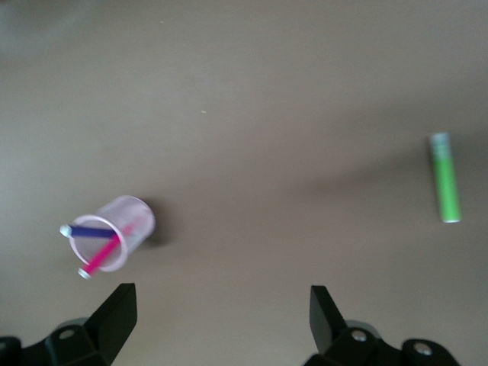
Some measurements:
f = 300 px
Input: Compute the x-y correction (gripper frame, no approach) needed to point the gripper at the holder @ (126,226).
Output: left by 16.6 centimetres / down by 3.6 centimetres
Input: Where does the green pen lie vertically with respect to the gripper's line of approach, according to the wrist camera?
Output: up by 2.4 centimetres
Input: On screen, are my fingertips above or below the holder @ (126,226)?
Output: below
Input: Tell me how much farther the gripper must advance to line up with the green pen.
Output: around 25.0 centimetres
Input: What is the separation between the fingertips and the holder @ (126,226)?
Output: around 32.6 centimetres
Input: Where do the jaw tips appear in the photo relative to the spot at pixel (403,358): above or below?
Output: above
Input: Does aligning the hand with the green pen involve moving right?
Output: yes
